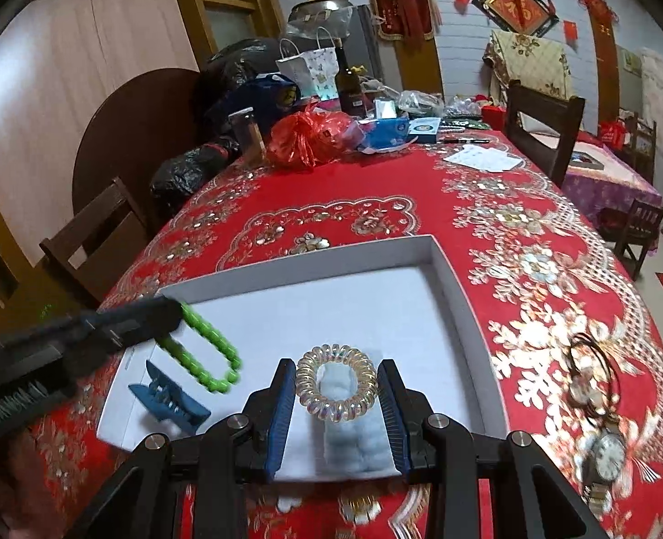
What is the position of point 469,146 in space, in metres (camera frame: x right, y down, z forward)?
(0.317, -0.291, 0.556)

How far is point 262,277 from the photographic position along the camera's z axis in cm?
30.8

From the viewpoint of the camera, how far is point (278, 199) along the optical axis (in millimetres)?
521

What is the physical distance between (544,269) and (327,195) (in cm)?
35.9

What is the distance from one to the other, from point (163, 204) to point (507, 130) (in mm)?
1131

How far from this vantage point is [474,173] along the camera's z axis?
45.0cm

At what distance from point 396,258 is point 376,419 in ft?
0.584

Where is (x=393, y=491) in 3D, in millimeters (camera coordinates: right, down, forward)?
(40, 139, 135)

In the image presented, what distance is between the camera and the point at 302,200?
487mm

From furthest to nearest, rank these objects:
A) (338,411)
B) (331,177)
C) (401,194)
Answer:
(331,177) → (401,194) → (338,411)

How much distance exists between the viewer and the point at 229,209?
1.816 ft

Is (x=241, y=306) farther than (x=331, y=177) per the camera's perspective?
No

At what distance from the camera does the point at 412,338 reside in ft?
0.730

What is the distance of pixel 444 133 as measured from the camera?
0.661 meters

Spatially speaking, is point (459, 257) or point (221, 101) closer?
point (459, 257)

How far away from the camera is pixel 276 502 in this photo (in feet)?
0.461

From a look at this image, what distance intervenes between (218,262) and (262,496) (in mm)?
325

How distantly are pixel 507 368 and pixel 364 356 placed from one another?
137 mm

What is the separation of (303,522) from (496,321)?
0.725 feet

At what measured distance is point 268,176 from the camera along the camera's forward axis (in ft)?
2.143

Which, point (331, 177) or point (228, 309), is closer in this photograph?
point (228, 309)

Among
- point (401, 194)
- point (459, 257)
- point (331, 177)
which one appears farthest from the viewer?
point (331, 177)

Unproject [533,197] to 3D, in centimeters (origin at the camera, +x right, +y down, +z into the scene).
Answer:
(32.0, -12.3, 35.6)
